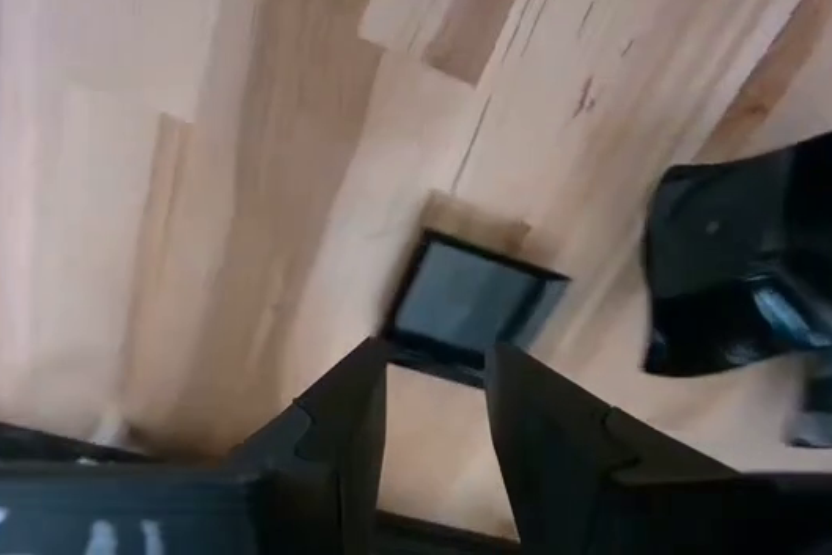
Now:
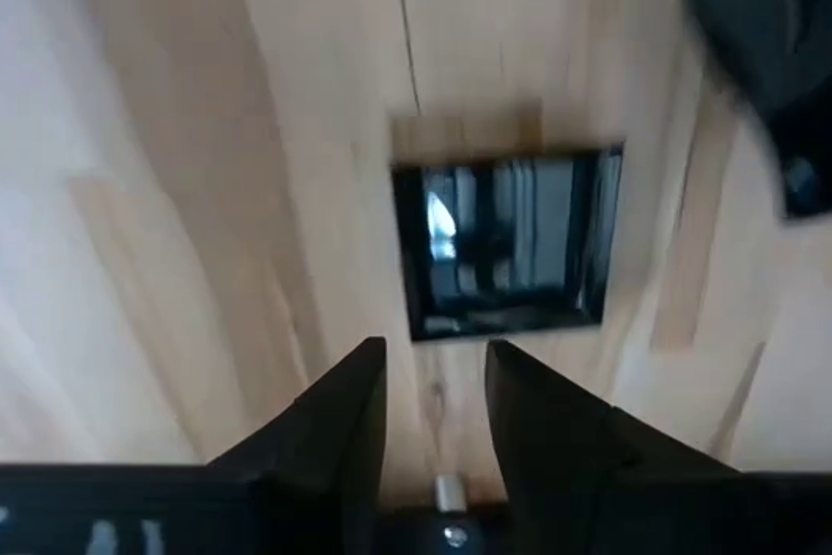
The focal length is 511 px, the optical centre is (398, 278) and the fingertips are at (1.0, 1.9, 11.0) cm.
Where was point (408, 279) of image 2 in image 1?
[384, 306]
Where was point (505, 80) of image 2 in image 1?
[512, 206]
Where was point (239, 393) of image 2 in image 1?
[194, 339]
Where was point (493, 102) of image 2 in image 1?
[498, 217]
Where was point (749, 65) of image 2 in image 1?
[654, 263]
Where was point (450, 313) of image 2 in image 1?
[400, 341]
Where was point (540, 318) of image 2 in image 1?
[458, 371]
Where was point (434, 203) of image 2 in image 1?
[430, 263]
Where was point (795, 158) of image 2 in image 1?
[657, 332]
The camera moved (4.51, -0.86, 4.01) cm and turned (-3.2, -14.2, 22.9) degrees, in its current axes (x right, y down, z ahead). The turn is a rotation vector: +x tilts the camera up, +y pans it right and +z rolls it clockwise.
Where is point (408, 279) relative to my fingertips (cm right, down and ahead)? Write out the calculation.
Same point in image 1: (384, 306)
Lens distortion: small
Without the rotation = (384, 306) rotated by (3.2, 14.2, -22.9) degrees = (516, 256)
Parallax in x = 516 - 408 = 108 px
Pixels from centre = 516 - 398 = 118 px
Depth = (focal length · move right - pixels from centre · move ahead) / parallax = (511 · 4.51 - 118 · 4.01) / 108 = (2304.61 - 473.18) / 108 = 1831.43 / 108 = 17.0 cm
Right of the camera = (x - centre x) · depth / focal length = (408 - 398) · 17.0 / 511 = 0.3 cm
Down from the camera = (y - centre y) · depth / focal length = (279 - 278) · 17.0 / 511 = 0.0 cm
From the fingertips = (right, down, depth) - fingertips = (0.3, 0.0, 17.0) - (1.0, 1.9, 11.0) = (-0.7, -1.9, 6.0) cm
Would closing now pinch that exact spot? no
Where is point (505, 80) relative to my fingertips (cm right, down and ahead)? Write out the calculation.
Same point in image 1: (512, 206)
Lens distortion: small
Without the rotation = (512, 206) rotated by (3.2, 14.2, -22.9) degrees = (606, 101)
Parallax in x = 606 - 505 = 101 px
Pixels from centre = 606 - 398 = 208 px
Depth = (focal length · move right - pixels from centre · move ahead) / parallax = (511 · 4.51 - 208 · 4.01) / 101 = (2304.61 - 834.08) / 101 = 1470.53 / 101 = 14.6 cm
Right of the camera = (x - centre x) · depth / focal length = (505 - 398) · 14.6 / 511 = 3.1 cm
Down from the camera = (y - centre y) · depth / focal length = (80 - 278) · 14.6 / 511 = -5.7 cm
From the fingertips = (right, down, depth) - fingertips = (3.1, -5.7, 14.6) - (1.0, 1.9, 11.0) = (2.1, -7.6, 3.6) cm
Would closing now pinch that exact spot? no
